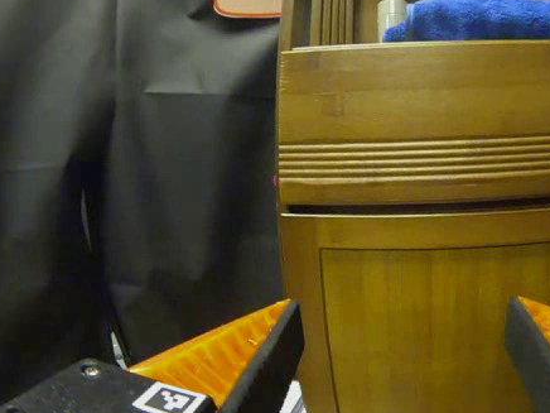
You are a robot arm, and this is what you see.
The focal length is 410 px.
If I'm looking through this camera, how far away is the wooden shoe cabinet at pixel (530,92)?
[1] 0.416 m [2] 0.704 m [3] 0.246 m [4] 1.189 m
[3] 0.246 m
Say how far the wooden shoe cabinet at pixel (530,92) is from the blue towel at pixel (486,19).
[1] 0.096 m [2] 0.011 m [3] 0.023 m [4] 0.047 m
[1] 0.096 m
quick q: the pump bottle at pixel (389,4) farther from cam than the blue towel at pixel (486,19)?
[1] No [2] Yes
[2] Yes
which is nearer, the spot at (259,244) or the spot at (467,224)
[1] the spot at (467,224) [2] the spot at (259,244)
[1] the spot at (467,224)
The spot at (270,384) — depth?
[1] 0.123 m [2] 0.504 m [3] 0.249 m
[1] 0.123 m
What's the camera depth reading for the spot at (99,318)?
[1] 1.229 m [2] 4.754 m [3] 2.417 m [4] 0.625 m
[4] 0.625 m
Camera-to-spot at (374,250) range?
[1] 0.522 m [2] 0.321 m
[2] 0.321 m
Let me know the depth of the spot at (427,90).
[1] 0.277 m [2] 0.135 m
[1] 0.277 m
